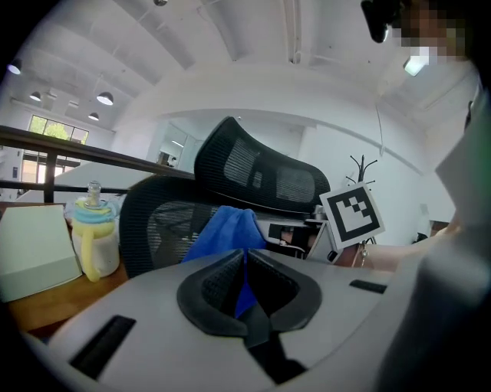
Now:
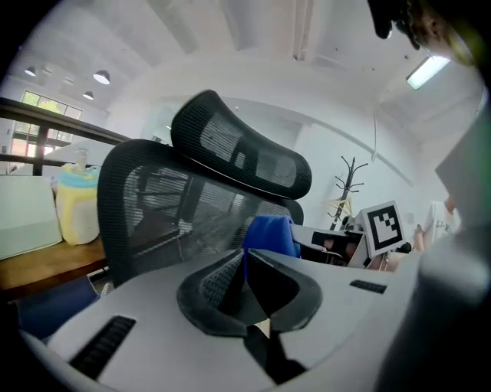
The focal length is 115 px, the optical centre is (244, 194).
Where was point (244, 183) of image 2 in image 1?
[266, 206]
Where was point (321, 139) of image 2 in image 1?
[328, 140]
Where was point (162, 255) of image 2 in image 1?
hidden
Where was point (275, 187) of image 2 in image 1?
[295, 204]
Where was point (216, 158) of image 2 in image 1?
[239, 188]
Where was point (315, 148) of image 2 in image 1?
[322, 150]
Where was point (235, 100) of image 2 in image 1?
[237, 111]
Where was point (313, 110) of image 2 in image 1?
[315, 112]
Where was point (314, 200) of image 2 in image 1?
hidden
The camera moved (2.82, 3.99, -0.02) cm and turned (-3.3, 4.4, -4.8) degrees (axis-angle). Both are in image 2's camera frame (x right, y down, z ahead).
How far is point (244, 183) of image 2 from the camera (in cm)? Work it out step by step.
Same point in image 1: (266, 206)
Lens distortion: small
Without the rotation = (266, 206) rotated by (3.3, -4.4, 4.8) degrees = (256, 201)
Disparity in y = 201 − 183 = 18 px
Pixels from centre = 201 − 194 = 7 px
Depth = (focal length × move down − pixels from centre × move ahead) ÷ disparity = (115 × 3.99 − 7 × (-0.02)) ÷ 18 = (458.85 − (-0.14)) ÷ 18 = 458.99 ÷ 18 = 25.5 cm
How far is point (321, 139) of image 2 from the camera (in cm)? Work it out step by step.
Same point in image 1: (328, 140)
Lens distortion: too large to triangulate
Estimated depth ≈ 125.9 cm
